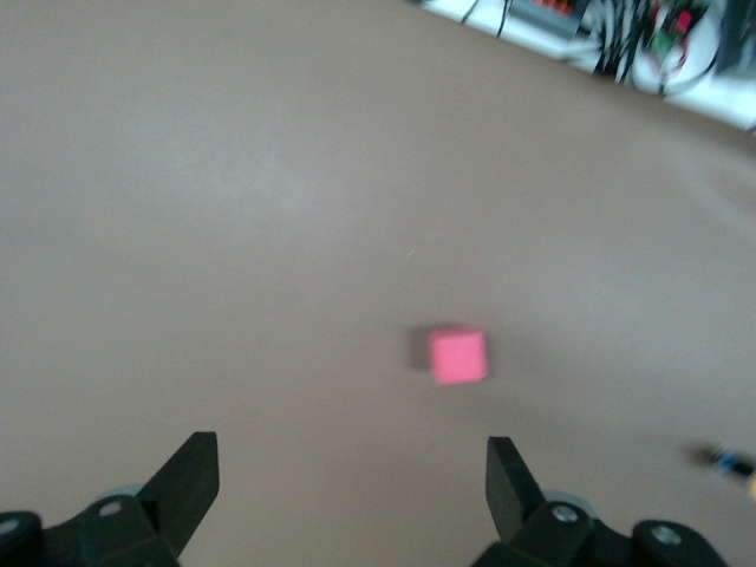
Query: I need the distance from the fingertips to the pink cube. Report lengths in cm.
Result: 43.8
